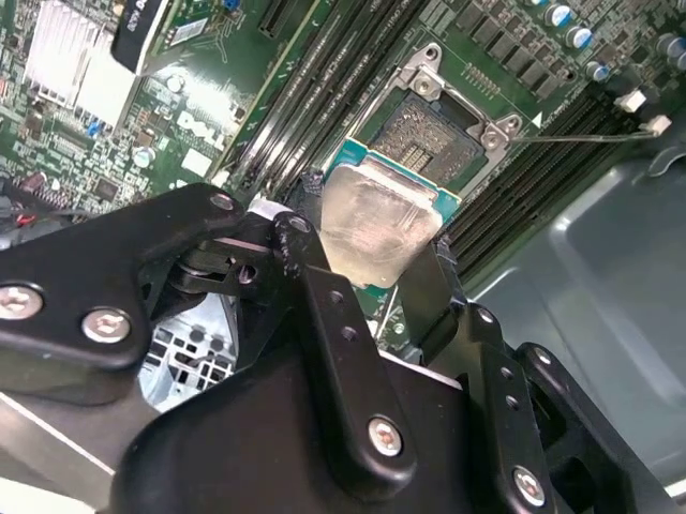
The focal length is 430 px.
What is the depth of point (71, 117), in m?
0.217
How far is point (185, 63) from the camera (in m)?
0.202
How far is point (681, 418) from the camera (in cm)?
14.9
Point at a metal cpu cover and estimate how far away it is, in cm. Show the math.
Pixel: (379, 216)
Edge pixels: (322, 197), (418, 250)
Apparent size = sqrt((418 - 322)^2 + (250 - 197)^2) = 110 px
True size ≈ 3.9 cm
Distance from the camera = focal length * true size / apparent size = 430 * 3.9 / 110 = 15.2 cm
